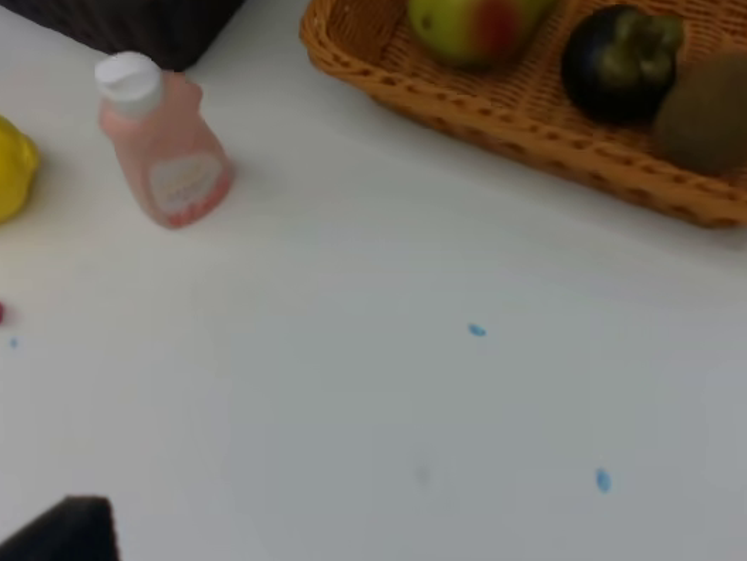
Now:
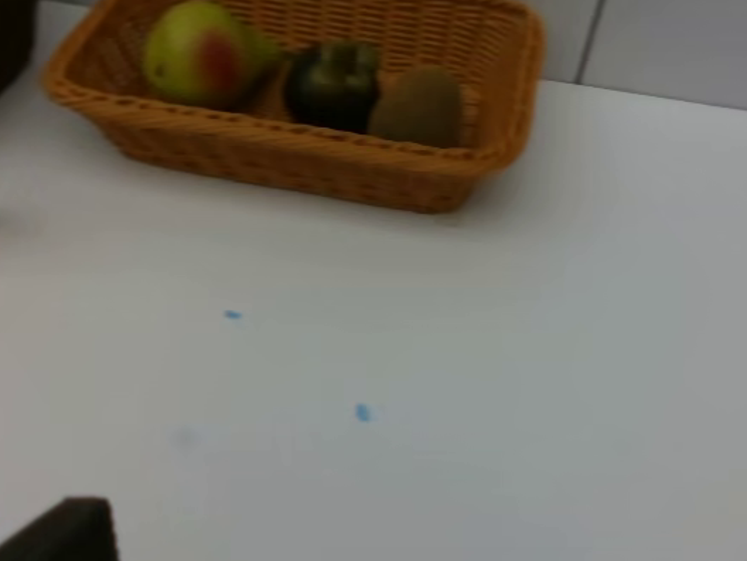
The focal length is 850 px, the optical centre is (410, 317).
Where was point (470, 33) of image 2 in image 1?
out of view
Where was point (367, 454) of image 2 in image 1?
[597, 537]
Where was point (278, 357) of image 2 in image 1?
[514, 398]
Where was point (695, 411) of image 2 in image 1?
out of view
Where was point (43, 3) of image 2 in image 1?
out of view
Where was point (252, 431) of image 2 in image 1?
[482, 485]
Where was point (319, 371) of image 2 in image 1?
[556, 424]
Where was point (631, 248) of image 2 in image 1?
out of view
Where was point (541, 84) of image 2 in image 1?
out of view
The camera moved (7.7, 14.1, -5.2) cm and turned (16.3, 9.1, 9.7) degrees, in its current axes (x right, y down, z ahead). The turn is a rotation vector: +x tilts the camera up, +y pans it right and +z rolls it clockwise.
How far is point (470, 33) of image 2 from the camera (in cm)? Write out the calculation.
Same point in image 1: out of view, so can't triangulate
Estimated depth ≈ 63.3 cm
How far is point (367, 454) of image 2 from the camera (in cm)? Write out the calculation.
Same point in image 1: (597, 537)
Lens distortion: small
Without the rotation = (597, 537) rotated by (-16.3, -9.1, -9.7) degrees = (532, 784)
Shift in y = 784 − 454 = 330 px
Pixels from centre = 784 − 317 = 467 px
Depth = (focal length × move down − pixels from centre × move ahead) / shift = (850 × 14.1 − 467 × (-5.2)) / 330 = (11985 − (-2428.4)) / 330 = 14413.4 / 330 = 43.7 cm
